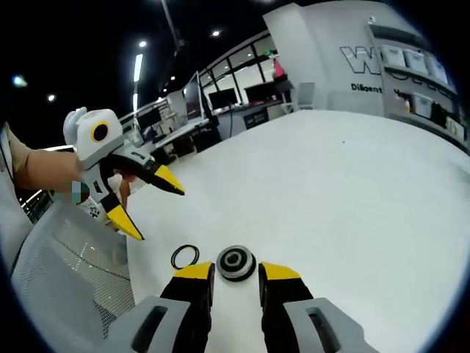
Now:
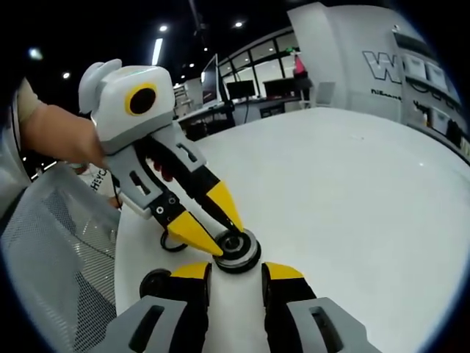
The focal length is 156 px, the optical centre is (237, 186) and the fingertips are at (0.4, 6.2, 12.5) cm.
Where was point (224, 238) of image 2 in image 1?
[226, 254]
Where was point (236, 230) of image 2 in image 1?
[235, 248]
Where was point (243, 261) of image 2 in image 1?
[242, 271]
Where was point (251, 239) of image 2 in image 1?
[247, 253]
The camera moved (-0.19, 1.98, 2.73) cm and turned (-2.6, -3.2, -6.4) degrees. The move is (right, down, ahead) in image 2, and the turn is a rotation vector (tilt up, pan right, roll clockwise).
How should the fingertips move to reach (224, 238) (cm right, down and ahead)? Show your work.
In image 1: (226, 254)
Lens distortion: small
Without the rotation = (226, 254) rotated by (2.6, 3.2, 6.4) degrees = (228, 244)
Disparity in y = 244 - 238 = 6 px, too small to triangulate
Estimated depth ≈ 13.6 cm
Right of the camera ≈ -1.2 cm
Down from the camera ≈ 4.8 cm
Offset = (right, down, depth) - fingertips = (-1.2, 4.8, 13.6) - (0.4, 6.2, 12.5) = (-1.6, -1.4, 1.1) cm
Between the fingers? maybe
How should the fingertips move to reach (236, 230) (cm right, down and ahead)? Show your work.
In image 1: (235, 248)
Lens distortion: too large to triangulate
Estimated depth ≈ 13.5 cm
Right of the camera ≈ 0.0 cm
Down from the camera ≈ 4.0 cm
Offset = (right, down, depth) - fingertips = (0.0, 4.0, 13.5) - (0.4, 6.2, 12.5) = (-0.4, -2.2, 1.0) cm
Between the fingers? no
